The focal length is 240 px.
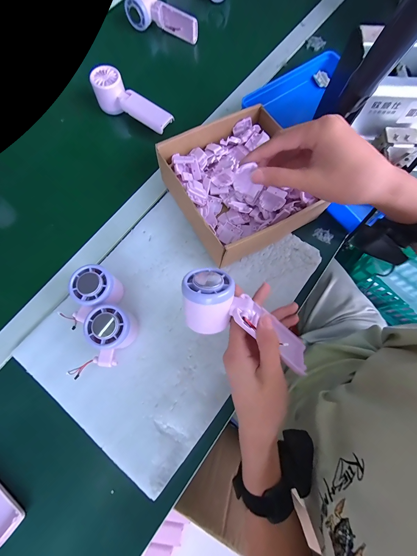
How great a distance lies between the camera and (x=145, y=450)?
30.8cm

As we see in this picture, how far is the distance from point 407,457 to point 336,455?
0.239 ft

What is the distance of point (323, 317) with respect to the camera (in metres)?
0.547

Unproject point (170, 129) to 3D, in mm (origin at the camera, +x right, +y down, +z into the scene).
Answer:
(-114, -452, 727)

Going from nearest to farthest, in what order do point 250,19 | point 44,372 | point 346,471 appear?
point 346,471 < point 44,372 < point 250,19

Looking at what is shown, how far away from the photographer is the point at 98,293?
1.025 ft

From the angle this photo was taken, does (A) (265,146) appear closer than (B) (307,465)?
Yes

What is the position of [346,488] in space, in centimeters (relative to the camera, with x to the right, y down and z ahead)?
(12.5, 19.0, 21.5)

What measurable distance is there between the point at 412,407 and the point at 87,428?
1.200 ft

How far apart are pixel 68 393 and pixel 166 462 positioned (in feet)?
0.516

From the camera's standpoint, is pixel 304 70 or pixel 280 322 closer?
pixel 280 322

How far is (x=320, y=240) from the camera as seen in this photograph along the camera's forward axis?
39.7cm

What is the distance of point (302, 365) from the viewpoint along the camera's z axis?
0.262 m

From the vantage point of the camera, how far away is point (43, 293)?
0.366 meters

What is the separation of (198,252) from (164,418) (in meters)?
0.239

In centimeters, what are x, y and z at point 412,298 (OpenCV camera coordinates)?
(45.6, 4.7, 53.5)

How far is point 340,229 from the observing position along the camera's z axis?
400mm

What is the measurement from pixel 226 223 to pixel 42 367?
335 millimetres

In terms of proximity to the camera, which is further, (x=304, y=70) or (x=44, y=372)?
(x=304, y=70)

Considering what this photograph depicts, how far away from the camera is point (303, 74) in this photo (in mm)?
482

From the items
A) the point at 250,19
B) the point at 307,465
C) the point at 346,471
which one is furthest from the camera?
the point at 250,19

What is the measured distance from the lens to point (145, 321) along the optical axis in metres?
0.351

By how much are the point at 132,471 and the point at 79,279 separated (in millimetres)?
254
